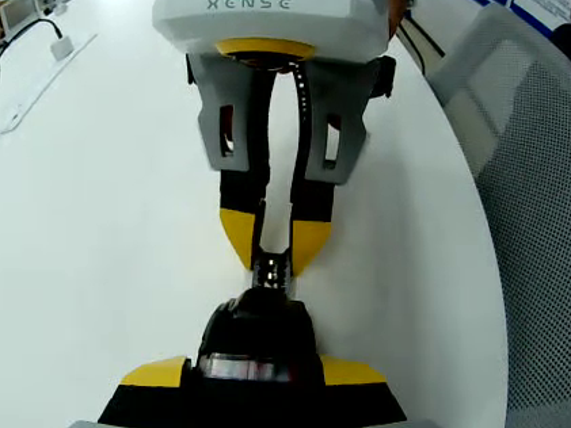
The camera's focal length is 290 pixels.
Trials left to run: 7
Question: What is the distance between the camera and the surface at [193, 157]? [metres]
Answer: 0.234

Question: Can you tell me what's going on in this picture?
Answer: A gripper with yellow-tipped jaws reaches down over a white table to the end of a black object near the yellow-tipped fingers at the bottom of the view.

Question: Determine whether the spot at [251, 381] or the white table at [79, 243] is closer to the camera.
Answer: spot at [251, 381]

Question: How much farther into the scene does the surface at [96, 218] lie than the surface at [289, 37]? [metres]
Answer: 0.137

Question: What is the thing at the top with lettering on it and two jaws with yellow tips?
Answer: A robotic gripper

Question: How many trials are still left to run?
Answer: There are 7 trials left to run.

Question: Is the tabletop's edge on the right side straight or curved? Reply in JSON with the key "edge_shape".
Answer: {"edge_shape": "curved"}

Question: Between the surface at [320, 336] and the surface at [175, 164], which is nearer the lens?
Answer: surface at [320, 336]

